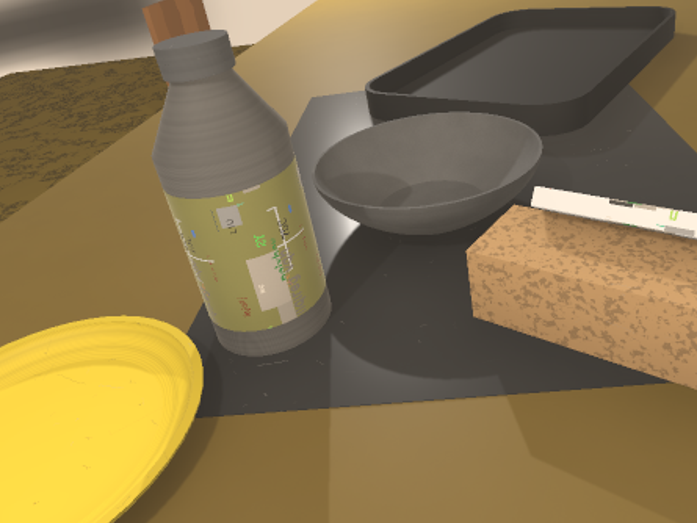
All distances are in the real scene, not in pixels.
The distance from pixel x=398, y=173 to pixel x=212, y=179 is 7.6 in.
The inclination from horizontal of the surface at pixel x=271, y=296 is 90 degrees.
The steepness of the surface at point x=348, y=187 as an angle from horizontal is 42 degrees.
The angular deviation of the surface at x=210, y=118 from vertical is 30 degrees.
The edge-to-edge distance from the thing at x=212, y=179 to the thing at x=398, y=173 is 1.1 in.
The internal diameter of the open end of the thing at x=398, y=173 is 5.3 in.
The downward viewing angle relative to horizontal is 32 degrees.
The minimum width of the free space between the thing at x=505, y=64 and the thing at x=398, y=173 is 2.3 in.
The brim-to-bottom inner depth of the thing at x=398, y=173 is 1.4 in.
